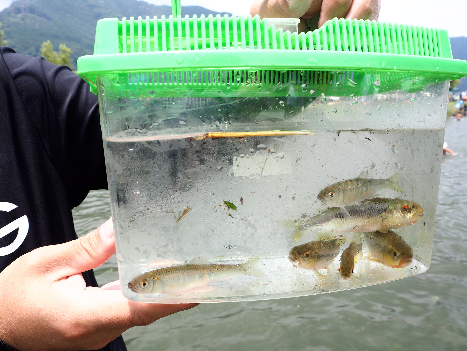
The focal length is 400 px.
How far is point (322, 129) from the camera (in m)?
0.285
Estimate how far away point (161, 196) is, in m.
0.277
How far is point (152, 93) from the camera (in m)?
0.272
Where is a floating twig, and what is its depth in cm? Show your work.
Pixel: (250, 134)
Edge pixels: (189, 137), (314, 133)
Span in pixels = √((314 - 189)² + (137 - 133)²) = 125 px
Actual span ≈ 8.8 cm
Depth = focal length × actual span / span in pixels = 400 × 8.8 / 125 = 28.2 cm
